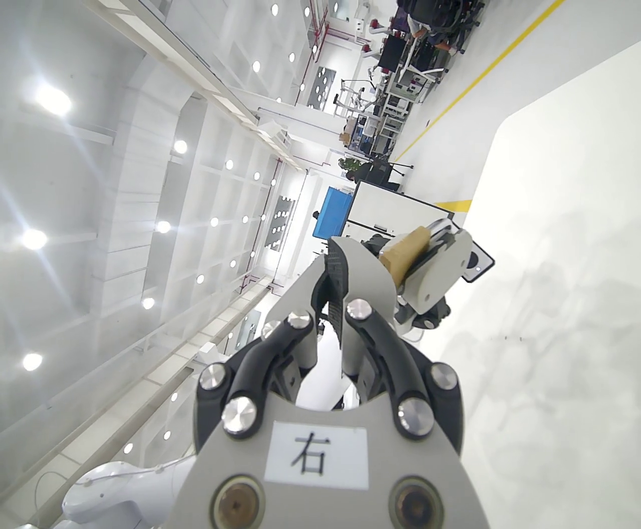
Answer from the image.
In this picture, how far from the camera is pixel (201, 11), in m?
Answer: 3.240 metres
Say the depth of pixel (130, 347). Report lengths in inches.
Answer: 156.4 inches
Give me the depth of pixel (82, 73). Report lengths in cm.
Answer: 237.5 centimetres
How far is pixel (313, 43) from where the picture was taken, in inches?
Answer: 252.6 inches
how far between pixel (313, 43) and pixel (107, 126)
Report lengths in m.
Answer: 6.068 metres
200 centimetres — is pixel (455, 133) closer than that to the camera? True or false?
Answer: false
